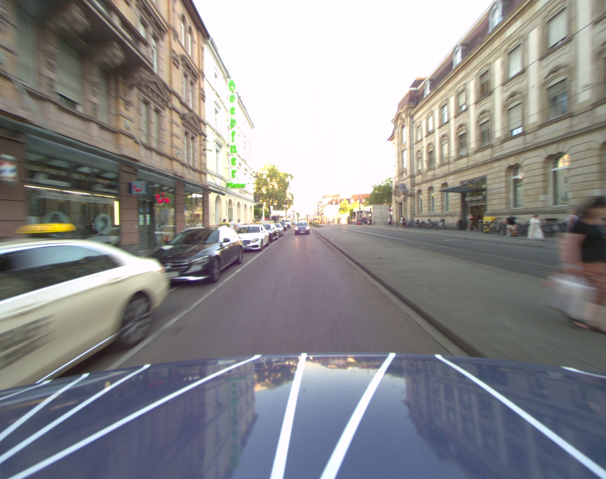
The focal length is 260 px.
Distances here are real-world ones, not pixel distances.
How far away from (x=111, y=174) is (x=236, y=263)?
5678mm

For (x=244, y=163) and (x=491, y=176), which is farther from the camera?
(x=244, y=163)

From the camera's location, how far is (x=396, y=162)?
1742 inches

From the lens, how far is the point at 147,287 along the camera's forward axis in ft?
12.6

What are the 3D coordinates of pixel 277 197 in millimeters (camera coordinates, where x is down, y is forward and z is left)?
(-10515, 63331, 6314)

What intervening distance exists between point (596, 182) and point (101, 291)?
892 inches

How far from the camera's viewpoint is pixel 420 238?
1959cm

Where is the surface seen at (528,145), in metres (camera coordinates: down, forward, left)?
(-7.01, 18.85, -16.75)

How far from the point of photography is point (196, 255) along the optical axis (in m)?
6.82

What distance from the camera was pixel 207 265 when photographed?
6.63 m

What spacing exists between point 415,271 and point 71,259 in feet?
23.4

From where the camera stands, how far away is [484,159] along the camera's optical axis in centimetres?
2351

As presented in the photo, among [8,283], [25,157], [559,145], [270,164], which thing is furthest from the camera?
[270,164]

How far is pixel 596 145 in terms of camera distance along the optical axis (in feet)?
47.5

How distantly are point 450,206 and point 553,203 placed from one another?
1172cm

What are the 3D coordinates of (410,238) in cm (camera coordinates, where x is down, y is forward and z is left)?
(-9, 1881, -775)

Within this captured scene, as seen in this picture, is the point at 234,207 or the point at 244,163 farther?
the point at 244,163

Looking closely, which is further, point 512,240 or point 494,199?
point 494,199

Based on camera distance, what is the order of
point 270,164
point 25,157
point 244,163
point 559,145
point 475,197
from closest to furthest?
point 25,157 → point 559,145 → point 475,197 → point 244,163 → point 270,164

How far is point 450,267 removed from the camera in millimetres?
7570

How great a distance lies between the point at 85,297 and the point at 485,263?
10290mm

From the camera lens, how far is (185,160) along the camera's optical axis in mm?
16456

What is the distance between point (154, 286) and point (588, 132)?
2269cm
